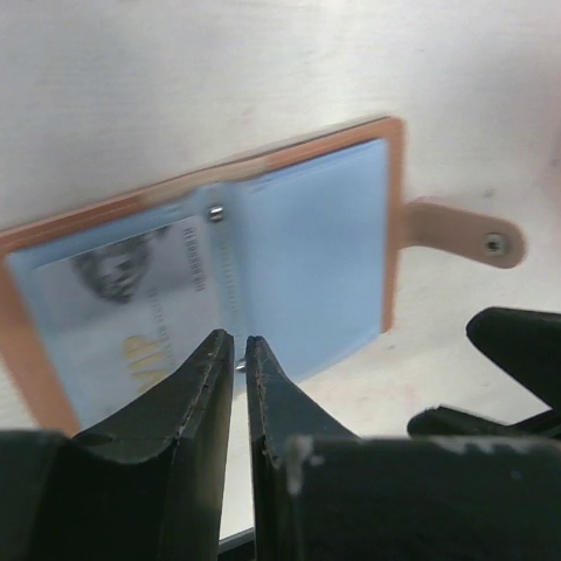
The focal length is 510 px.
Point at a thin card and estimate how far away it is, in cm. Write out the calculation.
Location: (129, 292)
Endpoints: (49, 351), (217, 295)
Span in pixels = sqrt((217 - 49)^2 + (351 - 295)^2) = 177 px
True span: about 6.2 cm
Distance from the camera = focal length * true span / span in pixels = 510 * 6.2 / 177 = 17.9 cm
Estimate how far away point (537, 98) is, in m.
0.22
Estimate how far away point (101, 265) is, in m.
0.16
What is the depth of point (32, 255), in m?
0.15
